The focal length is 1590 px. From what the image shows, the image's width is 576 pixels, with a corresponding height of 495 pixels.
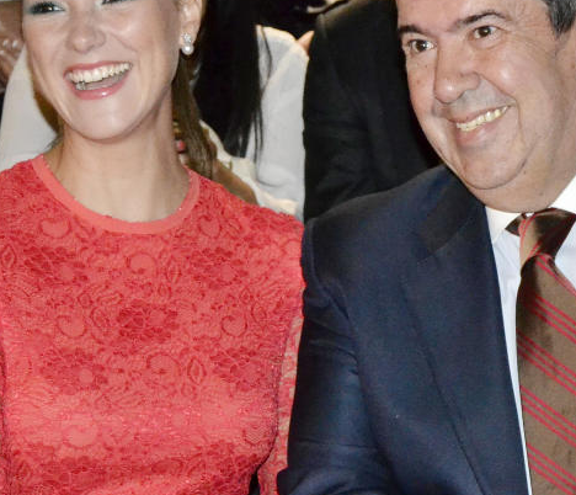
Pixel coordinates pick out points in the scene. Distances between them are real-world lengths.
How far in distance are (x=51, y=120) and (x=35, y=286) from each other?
93 centimetres

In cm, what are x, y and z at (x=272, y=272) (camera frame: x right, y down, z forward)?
(-2, 4, 232)

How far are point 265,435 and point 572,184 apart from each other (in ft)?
1.82

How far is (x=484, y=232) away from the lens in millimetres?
2066

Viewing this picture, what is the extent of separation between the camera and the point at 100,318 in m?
2.19

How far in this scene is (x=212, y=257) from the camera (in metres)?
2.29

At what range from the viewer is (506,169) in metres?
2.02

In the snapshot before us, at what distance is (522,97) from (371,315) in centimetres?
34

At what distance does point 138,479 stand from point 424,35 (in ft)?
2.33

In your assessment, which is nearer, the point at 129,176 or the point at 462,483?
the point at 462,483

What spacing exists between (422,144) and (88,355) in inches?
44.0

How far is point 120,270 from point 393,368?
446mm

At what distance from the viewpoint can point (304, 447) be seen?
2.03m

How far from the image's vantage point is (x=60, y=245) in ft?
7.33

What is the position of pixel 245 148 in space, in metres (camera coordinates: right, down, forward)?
(-0.09, -0.20, 3.25)

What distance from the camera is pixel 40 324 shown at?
2.16 meters

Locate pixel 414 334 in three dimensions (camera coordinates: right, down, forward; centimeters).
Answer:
(16, 11, 202)

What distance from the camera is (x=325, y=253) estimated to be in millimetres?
2103

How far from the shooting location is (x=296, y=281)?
2323 mm
